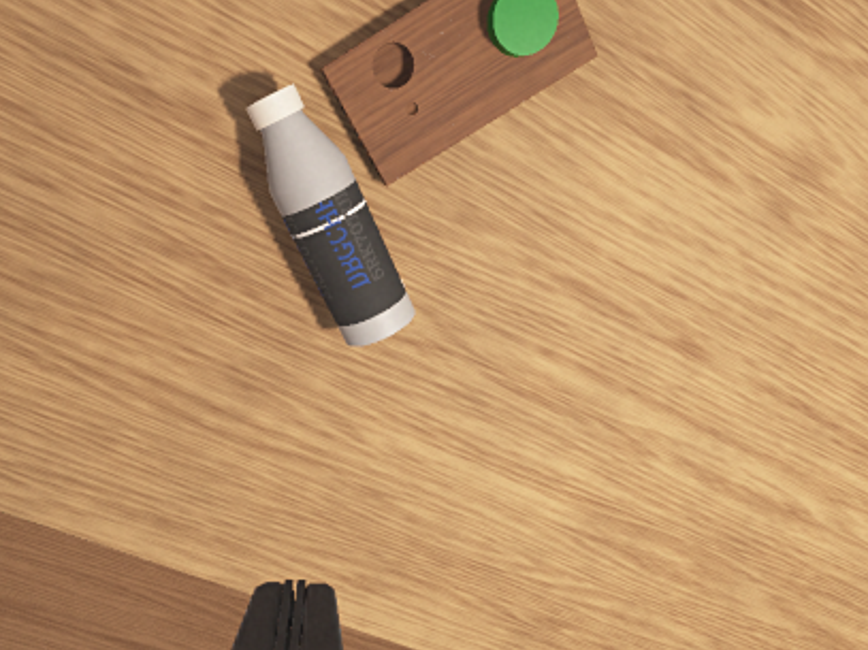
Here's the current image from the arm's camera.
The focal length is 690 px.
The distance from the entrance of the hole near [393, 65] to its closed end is 1.1 cm.
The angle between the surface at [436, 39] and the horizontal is 0°.
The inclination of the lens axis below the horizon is 70°.
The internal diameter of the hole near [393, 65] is 2.4 cm.
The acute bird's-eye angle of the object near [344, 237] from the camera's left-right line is 67°.
